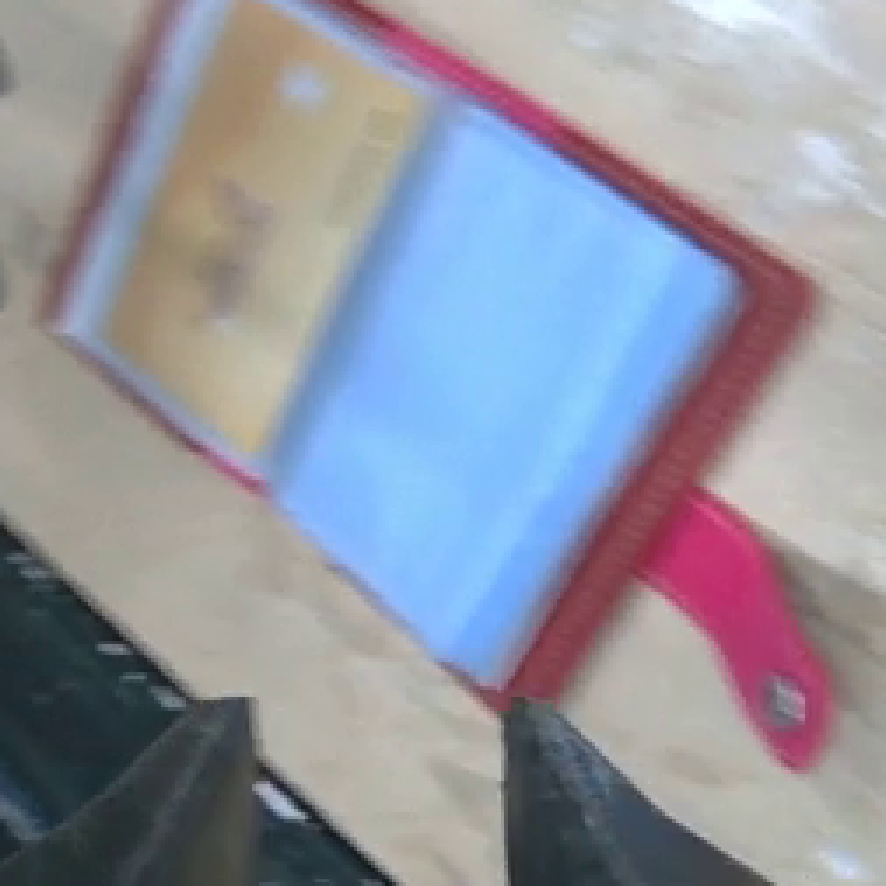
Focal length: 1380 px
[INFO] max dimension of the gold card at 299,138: 8.7 centimeters.
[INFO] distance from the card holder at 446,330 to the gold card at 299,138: 5.4 centimeters.
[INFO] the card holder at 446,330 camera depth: 26.8 centimeters.
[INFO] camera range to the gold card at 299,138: 28.4 centimeters.
